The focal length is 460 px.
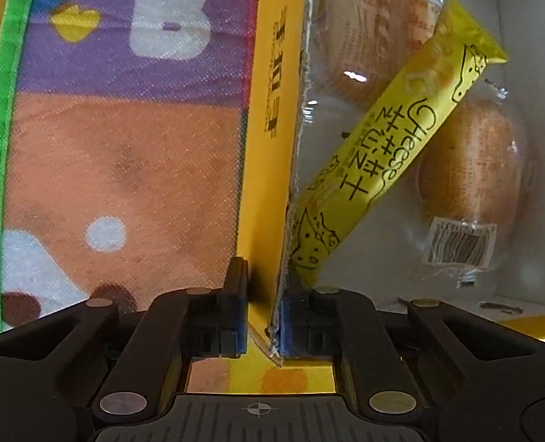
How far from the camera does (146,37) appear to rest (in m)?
0.18

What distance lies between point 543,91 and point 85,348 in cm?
21.9

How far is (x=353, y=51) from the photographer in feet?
0.56

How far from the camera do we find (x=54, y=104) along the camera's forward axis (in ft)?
0.57

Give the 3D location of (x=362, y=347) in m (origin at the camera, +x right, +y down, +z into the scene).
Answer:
(0.016, 0.023, 0.080)

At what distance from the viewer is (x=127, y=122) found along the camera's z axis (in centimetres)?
18.4

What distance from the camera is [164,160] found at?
0.19 metres

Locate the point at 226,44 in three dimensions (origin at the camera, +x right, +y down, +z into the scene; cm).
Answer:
(-2.0, -7.9, 19.3)

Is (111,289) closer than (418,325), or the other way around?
(418,325)

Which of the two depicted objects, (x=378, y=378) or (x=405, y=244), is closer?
(x=378, y=378)

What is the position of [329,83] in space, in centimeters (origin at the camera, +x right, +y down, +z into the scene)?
(2.3, -5.3, 17.1)

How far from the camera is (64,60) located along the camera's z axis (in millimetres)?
175

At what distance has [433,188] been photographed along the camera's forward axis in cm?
18.8

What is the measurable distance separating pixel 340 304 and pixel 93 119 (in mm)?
135

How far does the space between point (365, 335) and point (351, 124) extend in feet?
0.36

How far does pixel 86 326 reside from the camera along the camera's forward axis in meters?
0.08

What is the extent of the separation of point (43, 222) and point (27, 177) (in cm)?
2.1

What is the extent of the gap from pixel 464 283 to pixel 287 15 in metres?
0.14

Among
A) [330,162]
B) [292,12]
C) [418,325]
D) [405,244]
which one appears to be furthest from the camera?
[405,244]

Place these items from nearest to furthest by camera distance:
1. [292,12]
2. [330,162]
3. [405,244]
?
[292,12] → [330,162] → [405,244]

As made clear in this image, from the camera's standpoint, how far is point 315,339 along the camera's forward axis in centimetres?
10.6

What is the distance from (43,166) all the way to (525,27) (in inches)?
9.48
